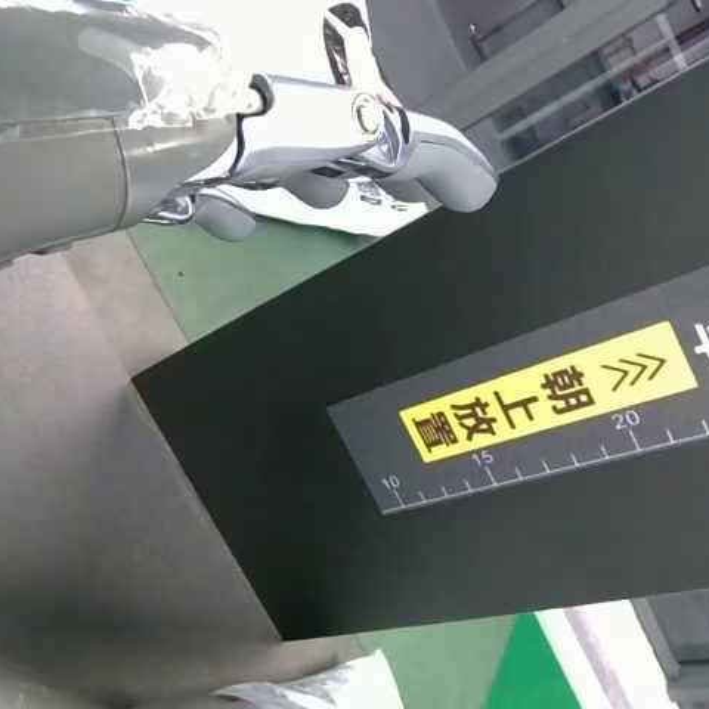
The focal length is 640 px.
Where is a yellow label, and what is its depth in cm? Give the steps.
Pixel: (629, 370)
Edges: (415, 444), (683, 353)
Size in the image = √((683 − 415)² + (444 − 353)²) = 283 px
True size ≈ 8.1 cm
Depth = focal length × true size ÷ size in the image = 640 × 8.1 ÷ 283 = 18.3 cm
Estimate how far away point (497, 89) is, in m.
1.510
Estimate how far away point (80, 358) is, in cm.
24.5
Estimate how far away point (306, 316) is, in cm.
21.1
